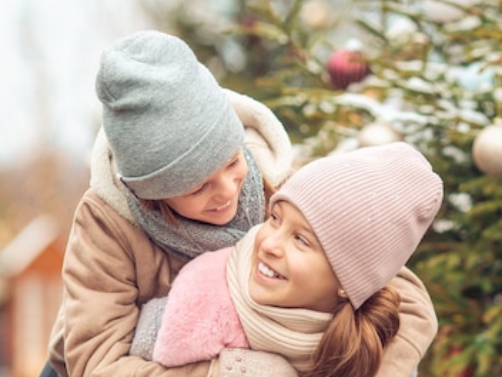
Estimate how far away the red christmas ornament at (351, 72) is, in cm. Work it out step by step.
Edges: (326, 68), (370, 68)
Real size ≈ 12.0 cm
Apparent size = 370 - 326 = 44 px
Focal length ≈ 1280 px
Depth = focal length * real size / apparent size = 1280 * 12.0 / 44 = 349.1 cm
